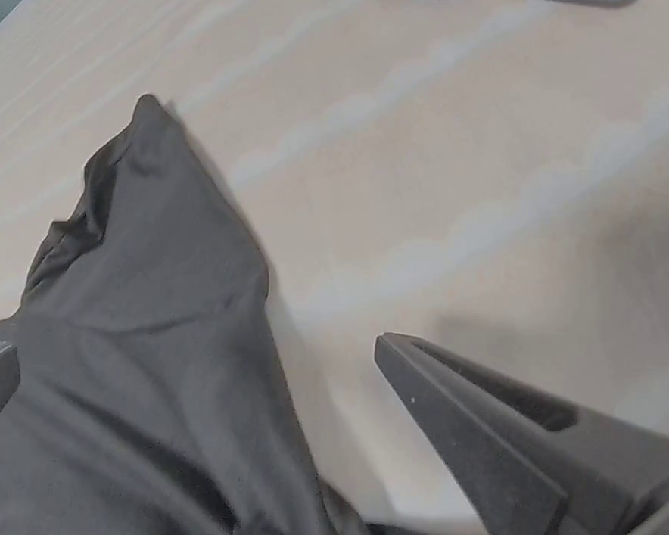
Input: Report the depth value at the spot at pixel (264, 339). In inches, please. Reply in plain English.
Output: 6.2 inches, roughly.
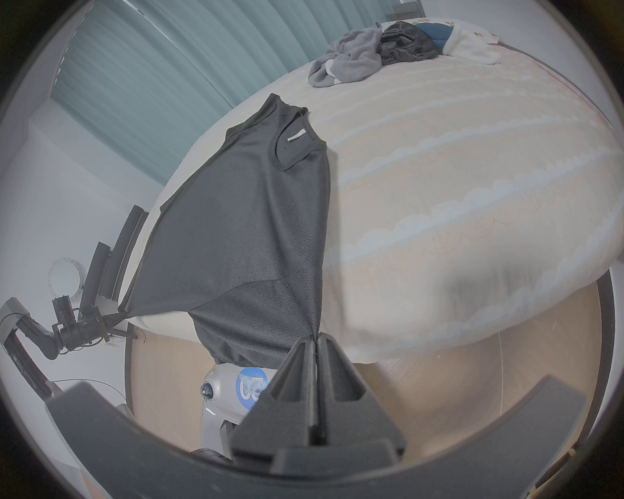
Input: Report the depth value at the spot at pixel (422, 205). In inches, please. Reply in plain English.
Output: 4.4 inches, roughly.
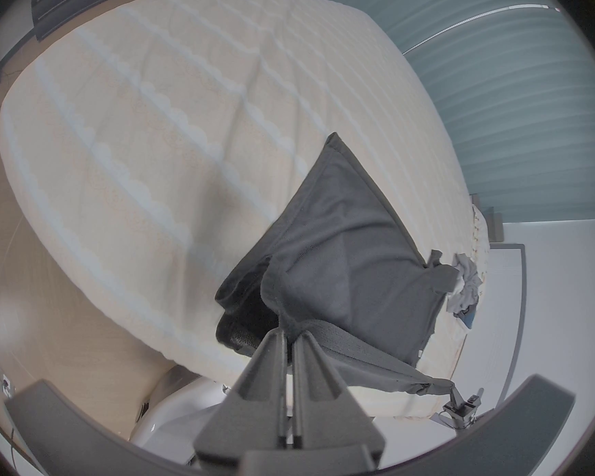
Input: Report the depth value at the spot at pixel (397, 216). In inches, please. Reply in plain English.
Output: 12.5 inches, roughly.
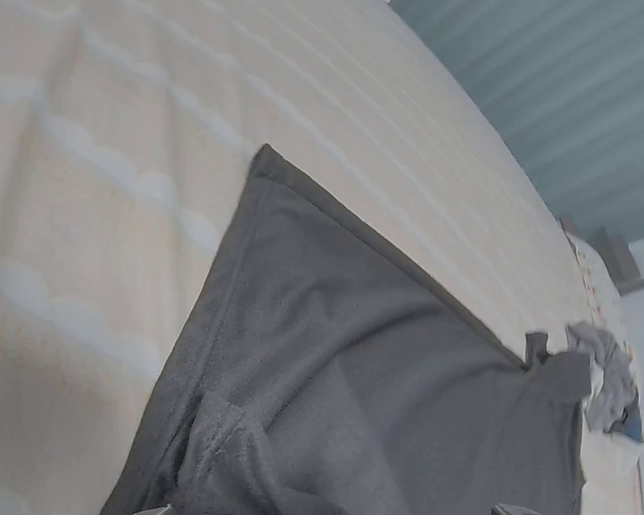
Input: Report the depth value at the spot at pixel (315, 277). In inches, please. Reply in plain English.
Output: 8.1 inches, roughly.
